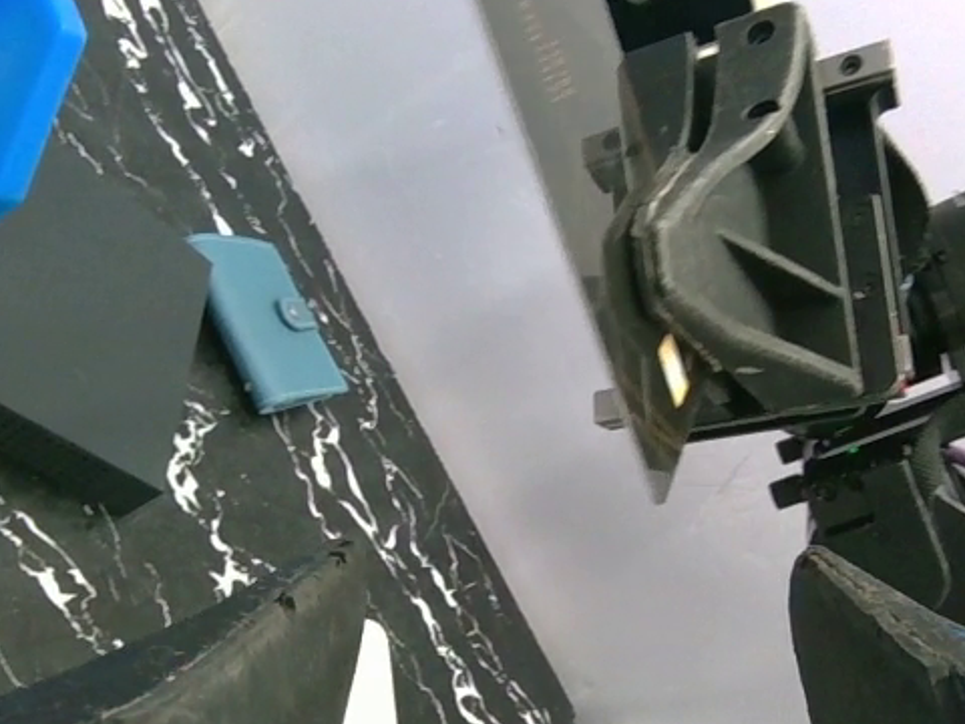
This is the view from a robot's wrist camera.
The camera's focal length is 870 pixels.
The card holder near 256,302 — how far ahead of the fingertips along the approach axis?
About 12.0 in, forward only.
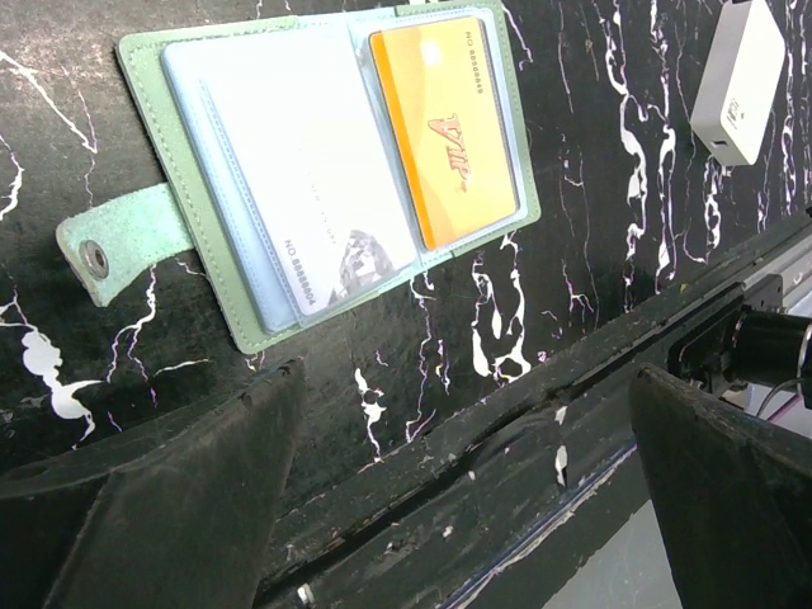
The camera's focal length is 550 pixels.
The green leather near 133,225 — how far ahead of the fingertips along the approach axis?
About 1.5 in, forward only.
